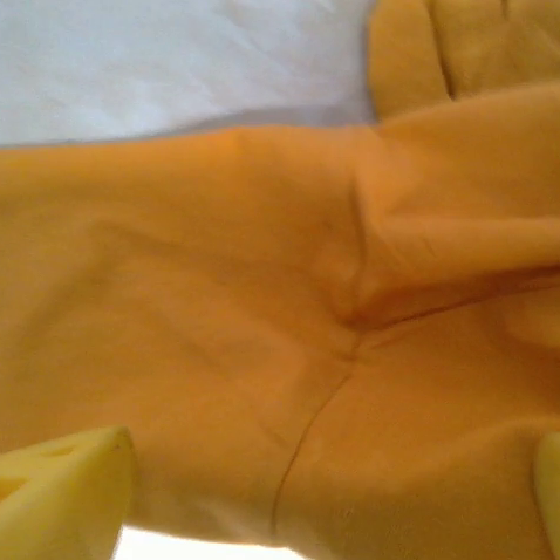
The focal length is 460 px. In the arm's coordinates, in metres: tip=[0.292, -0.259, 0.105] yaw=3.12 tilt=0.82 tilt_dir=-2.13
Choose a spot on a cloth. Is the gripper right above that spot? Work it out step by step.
Cloth: at (336, 327)
Spot straight below the gripper: (270, 437)
Offset right in the picture ~ 0.027 m
Offset up in the picture ~ 0.033 m
Picture right, in the arm's axes = (cos(yaw), sin(yaw)) = (cos(3.12), sin(3.12)) = (-1.000, 0.022)
Picture up, in the arm's axes = (-sin(yaw), cos(yaw)) = (-0.022, -1.000)
Move = offset right * picture right + offset up * picture up = 0.027 * (-1.000, 0.022) + 0.033 * (-0.022, -1.000) = (-0.028, -0.032) m
Goal = tip + move = (0.292, -0.259) + (-0.028, -0.032) = (0.264, -0.291) m
Length of the move = sqrt((-0.028)**2 + (-0.032)**2) = 0.043 m
Lined up (within 0.02 m)? 0.043 >= 0.02, so no
